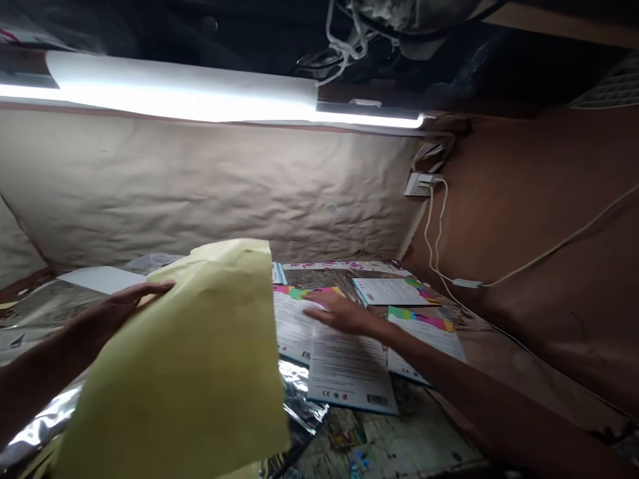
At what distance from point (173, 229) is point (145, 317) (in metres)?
0.46

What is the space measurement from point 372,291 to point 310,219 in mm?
339

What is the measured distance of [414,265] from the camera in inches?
32.21

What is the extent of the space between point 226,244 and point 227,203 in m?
0.32

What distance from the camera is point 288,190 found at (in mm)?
591

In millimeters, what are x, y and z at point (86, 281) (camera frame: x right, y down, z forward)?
(-627, 150, 462)

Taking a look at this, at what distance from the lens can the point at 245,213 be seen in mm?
595

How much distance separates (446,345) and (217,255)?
1.695 ft

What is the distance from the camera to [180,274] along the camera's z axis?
262 mm

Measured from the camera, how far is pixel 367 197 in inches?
27.09

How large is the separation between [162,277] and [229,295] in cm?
10.5

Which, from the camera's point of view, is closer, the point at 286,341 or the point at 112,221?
the point at 286,341

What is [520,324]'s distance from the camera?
54.6cm

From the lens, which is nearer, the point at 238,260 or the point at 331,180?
the point at 238,260

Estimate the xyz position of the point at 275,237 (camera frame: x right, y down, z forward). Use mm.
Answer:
(-146, -9, 663)

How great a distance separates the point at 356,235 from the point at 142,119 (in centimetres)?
71.1

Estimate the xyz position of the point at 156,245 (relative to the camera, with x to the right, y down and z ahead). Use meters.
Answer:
(-0.510, 0.023, 0.574)

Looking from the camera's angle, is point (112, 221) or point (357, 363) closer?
point (357, 363)

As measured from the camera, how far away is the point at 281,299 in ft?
1.70

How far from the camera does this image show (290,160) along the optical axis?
54.5 cm

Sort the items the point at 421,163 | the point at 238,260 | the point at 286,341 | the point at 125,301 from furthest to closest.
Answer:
the point at 421,163, the point at 286,341, the point at 238,260, the point at 125,301

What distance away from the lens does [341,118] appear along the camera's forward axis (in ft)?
1.26

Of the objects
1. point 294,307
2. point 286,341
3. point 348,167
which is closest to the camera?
point 286,341
